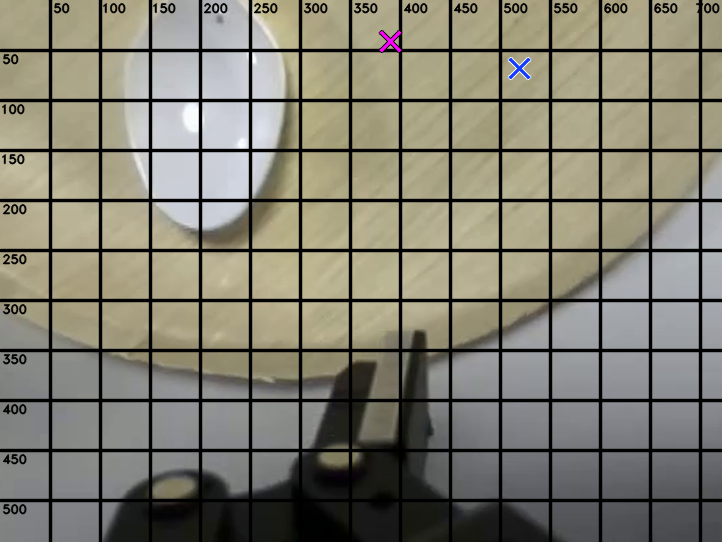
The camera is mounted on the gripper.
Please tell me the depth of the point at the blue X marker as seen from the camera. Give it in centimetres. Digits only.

21.3

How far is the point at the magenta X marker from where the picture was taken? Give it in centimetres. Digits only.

21.8

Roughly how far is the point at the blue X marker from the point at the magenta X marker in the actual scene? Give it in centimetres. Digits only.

3.1

